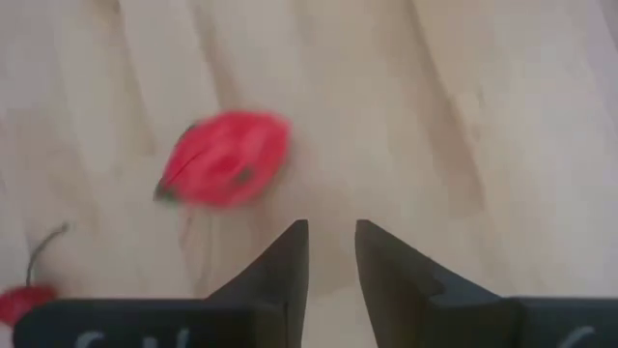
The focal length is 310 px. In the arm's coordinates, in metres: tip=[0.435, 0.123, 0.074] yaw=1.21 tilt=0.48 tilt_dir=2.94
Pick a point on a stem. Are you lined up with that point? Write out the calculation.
Stem: pixel (29, 271)
Going straight down, the gripper lands at: (334, 221)
Error right in the image ≈ -0.192 m
Error up in the image ≈ -0.033 m
Image right, in the arm's axes = (cos(yaw), sin(yaw)) = (cos(1.21), sin(1.21)) = (0.353, 0.936)
Image up, in the arm's axes = (-sin(yaw), cos(yaw)) = (-0.936, 0.353)
Move = error right · image right + error up · image up = -0.192 · (0.353, 0.936) + (-0.033) · (-0.936, 0.353) = (-0.037, -0.191) m
Target = tip + move = (0.435, 0.123) + (-0.037, -0.191) = (0.398, -0.068) m
Length of the move = √((-0.037)² + (-0.191)²) = 0.195 m
Lined up (within 0.02 m)? 0.195 ≥ 0.02, so no
